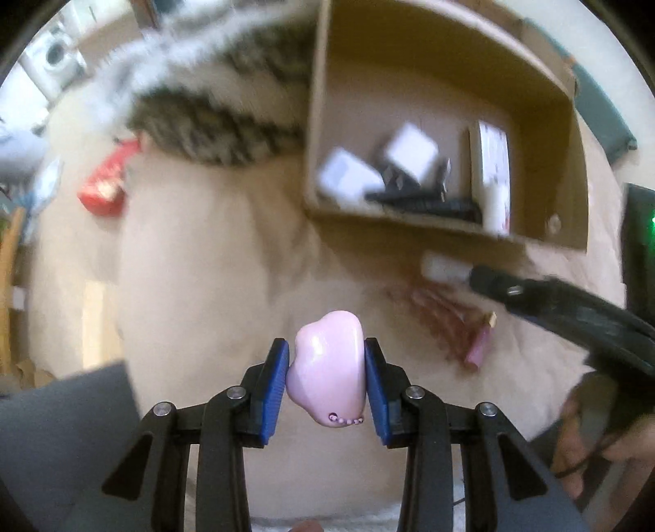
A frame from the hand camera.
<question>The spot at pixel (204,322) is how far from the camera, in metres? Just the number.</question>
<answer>0.18</answer>
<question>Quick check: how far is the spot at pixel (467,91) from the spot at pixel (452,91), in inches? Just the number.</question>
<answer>1</answer>
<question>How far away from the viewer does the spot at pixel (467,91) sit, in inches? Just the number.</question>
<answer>8</answer>
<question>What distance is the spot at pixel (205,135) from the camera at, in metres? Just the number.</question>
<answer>0.19</answer>
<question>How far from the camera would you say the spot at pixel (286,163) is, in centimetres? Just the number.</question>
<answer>22</answer>
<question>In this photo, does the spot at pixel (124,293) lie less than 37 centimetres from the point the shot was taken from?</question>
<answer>yes</answer>
